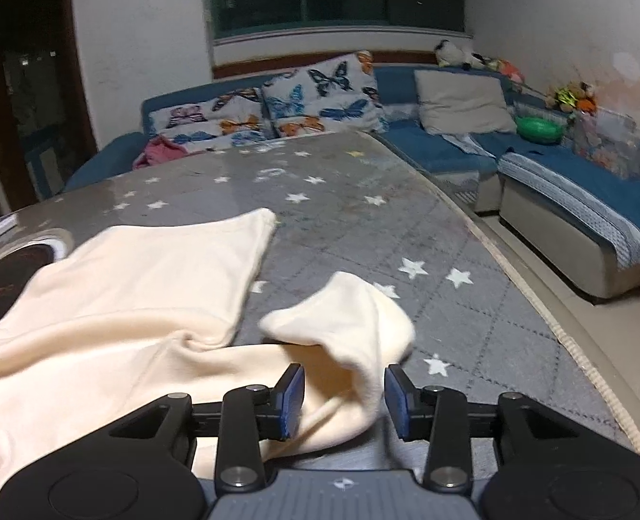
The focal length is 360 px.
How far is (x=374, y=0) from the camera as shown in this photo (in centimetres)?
223.3

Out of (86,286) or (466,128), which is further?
(466,128)

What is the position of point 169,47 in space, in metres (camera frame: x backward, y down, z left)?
(-1.622, -1.222, 0.876)

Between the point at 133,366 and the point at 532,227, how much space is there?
1555 millimetres

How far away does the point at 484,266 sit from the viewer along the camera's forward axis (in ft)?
0.861

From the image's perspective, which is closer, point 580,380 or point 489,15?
point 580,380

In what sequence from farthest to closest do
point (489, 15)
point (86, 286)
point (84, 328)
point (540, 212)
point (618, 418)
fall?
1. point (489, 15)
2. point (540, 212)
3. point (86, 286)
4. point (84, 328)
5. point (618, 418)

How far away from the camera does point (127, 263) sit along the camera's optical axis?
0.979ft

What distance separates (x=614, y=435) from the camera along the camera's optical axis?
0.129 meters

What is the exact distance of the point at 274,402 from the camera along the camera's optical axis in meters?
0.093

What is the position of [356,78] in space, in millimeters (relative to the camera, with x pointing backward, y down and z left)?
(-1738, -998, -184)

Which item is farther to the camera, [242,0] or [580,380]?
[242,0]

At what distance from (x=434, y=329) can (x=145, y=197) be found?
441 mm

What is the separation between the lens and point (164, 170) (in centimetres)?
56.4

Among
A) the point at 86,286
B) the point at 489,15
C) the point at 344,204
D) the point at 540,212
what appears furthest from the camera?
the point at 489,15

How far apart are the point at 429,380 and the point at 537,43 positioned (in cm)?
255.2

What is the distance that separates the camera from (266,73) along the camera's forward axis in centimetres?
181.0

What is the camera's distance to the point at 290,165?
0.496 metres

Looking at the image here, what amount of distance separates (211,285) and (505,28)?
111.33 inches

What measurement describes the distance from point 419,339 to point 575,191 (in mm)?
1310

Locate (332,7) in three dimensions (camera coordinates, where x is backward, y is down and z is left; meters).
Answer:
(-2.229, -1.965, -0.053)

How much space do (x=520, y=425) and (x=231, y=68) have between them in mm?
2278

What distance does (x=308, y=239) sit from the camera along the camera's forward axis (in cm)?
31.9
